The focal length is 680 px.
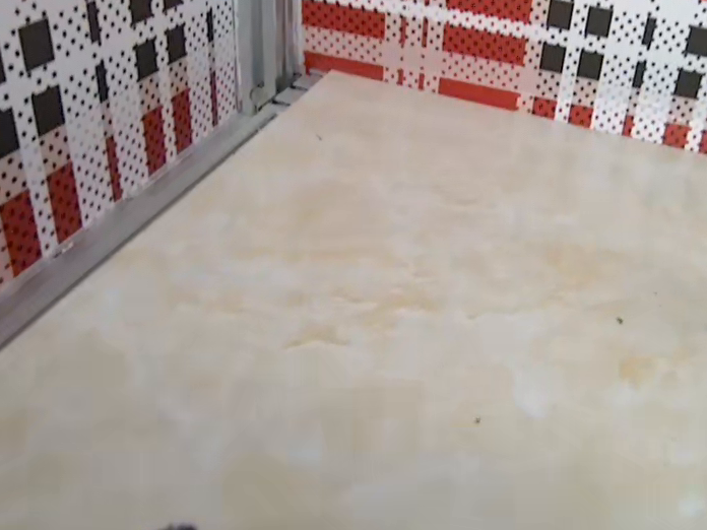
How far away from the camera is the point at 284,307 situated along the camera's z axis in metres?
0.332

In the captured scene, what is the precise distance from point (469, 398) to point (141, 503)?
0.119 m

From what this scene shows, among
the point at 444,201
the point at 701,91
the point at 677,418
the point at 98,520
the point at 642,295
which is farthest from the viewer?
the point at 701,91

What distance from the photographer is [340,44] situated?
1.864ft

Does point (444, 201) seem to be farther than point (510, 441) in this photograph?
Yes

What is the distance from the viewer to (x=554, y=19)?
0.497 meters

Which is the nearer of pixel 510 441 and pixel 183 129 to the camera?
pixel 510 441

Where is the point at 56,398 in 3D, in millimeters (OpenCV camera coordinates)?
(-103, 43, 293)

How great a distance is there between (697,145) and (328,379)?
37.9 centimetres

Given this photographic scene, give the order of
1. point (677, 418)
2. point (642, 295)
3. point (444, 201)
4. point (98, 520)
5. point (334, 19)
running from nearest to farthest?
point (98, 520), point (677, 418), point (642, 295), point (444, 201), point (334, 19)

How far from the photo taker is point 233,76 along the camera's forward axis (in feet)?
1.843

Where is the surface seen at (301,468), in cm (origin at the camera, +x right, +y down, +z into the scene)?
(-1.5, 6.6, 26.5)

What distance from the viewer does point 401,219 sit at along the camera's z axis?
0.387 metres

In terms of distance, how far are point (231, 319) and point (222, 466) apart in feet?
0.242

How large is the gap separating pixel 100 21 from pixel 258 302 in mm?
194

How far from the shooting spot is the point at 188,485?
262mm

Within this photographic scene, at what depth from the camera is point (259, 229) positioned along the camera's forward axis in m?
0.376

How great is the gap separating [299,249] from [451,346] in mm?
98

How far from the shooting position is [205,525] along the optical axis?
24.9 centimetres

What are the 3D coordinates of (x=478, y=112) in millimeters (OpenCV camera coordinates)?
(93, -106, 494)

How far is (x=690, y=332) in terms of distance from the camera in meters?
0.316

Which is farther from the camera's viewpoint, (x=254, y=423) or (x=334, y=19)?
(x=334, y=19)

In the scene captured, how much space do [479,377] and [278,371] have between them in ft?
0.270
